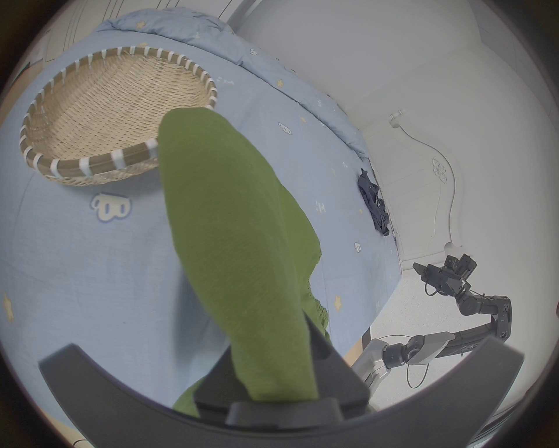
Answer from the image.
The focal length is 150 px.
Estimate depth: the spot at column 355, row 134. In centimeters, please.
I'd say 85.6 cm.
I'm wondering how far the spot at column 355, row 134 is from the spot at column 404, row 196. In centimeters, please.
I'd say 66.7 cm.
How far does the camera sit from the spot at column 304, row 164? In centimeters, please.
That's 39.9 cm.
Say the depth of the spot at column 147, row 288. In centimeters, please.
Looks like 12.0 cm.
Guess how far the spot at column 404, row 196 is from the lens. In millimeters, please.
Estimated at 1023 mm.
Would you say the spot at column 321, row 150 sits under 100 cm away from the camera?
Yep.
